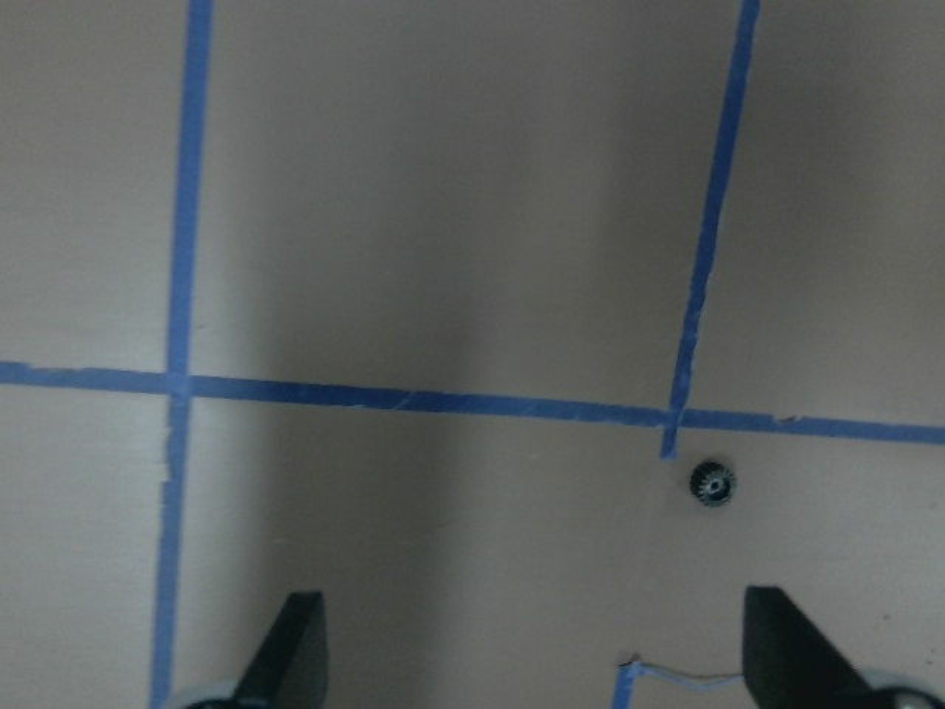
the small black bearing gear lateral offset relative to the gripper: right by 11.2 centimetres
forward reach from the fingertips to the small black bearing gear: 20.2 centimetres
